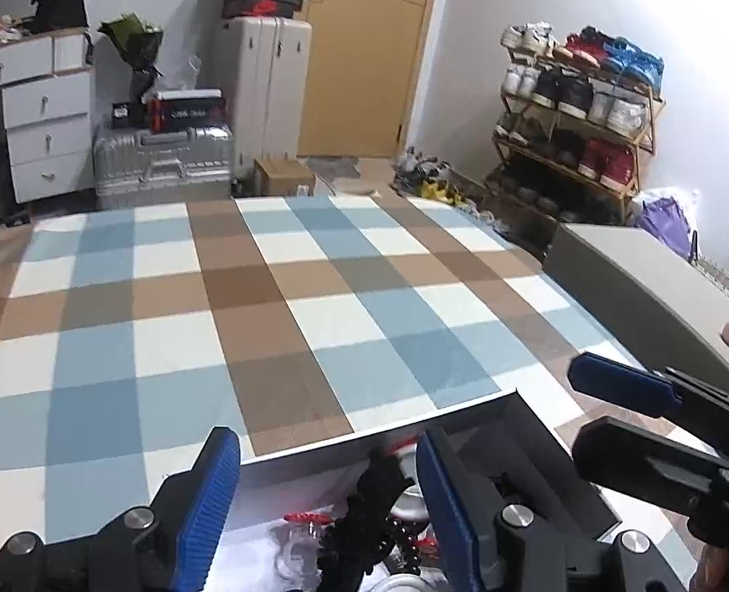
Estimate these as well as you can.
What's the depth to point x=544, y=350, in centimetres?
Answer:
36.4 cm
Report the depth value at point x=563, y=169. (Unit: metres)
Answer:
1.403 m
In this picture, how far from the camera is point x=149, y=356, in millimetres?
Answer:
261 mm
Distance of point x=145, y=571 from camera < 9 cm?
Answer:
yep
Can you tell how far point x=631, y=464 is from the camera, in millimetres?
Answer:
90 mm
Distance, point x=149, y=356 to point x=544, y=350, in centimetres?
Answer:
33.6 cm
